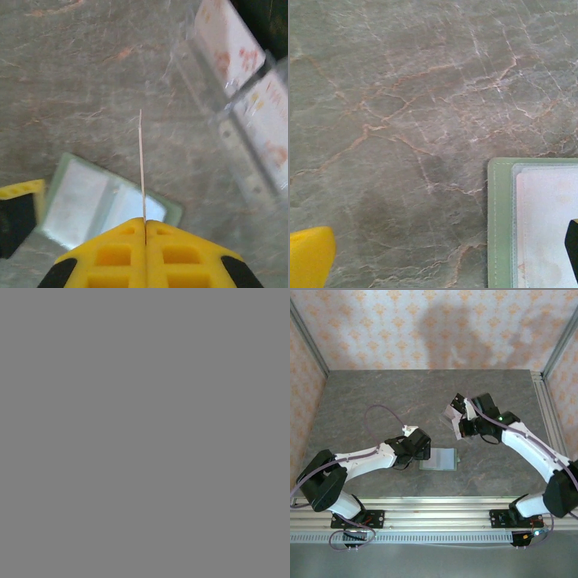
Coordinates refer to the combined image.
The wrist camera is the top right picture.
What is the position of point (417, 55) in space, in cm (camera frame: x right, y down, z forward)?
(-1.1, -5.8, 15.4)

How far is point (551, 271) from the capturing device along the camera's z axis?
0.129 m

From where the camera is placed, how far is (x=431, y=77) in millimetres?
152

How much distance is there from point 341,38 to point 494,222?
0.153 metres

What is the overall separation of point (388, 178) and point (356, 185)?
20 millimetres

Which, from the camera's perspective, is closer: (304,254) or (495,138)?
(304,254)

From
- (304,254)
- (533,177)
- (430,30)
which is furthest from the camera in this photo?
(430,30)

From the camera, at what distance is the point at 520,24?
15.5 cm

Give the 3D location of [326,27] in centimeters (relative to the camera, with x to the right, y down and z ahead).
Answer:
(-7.1, -7.6, 15.8)

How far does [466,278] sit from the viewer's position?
0.138m

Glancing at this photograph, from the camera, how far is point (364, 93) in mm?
152

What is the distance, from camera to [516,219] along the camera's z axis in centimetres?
13.5

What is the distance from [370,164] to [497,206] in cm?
8.2

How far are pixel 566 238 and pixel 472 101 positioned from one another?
92 mm

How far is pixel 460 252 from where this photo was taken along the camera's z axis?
140 millimetres

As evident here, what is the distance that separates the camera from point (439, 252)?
14.0 centimetres

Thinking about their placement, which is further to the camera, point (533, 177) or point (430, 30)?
point (430, 30)

